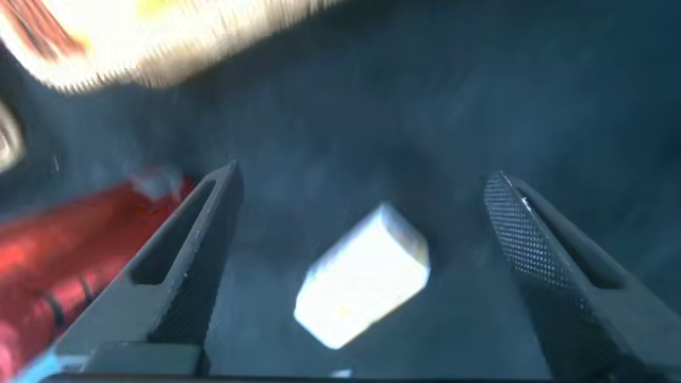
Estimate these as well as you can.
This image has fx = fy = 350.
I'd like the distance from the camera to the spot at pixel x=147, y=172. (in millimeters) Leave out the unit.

245

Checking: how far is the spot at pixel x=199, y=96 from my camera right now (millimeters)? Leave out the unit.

218

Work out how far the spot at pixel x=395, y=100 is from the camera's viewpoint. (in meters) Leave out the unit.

0.199

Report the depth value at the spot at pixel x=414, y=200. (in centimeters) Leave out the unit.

22.0

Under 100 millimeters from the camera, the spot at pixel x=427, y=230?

No

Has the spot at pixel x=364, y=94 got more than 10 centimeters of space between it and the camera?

Yes

